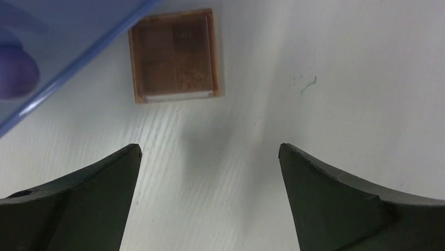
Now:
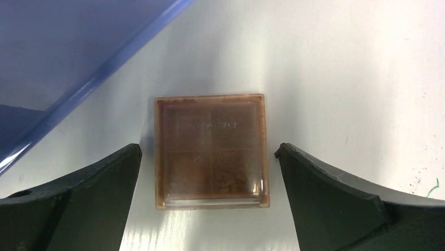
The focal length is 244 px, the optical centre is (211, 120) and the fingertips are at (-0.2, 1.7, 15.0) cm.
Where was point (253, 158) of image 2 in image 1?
[205, 61]
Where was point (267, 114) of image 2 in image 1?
[215, 25]
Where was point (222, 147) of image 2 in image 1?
[182, 54]
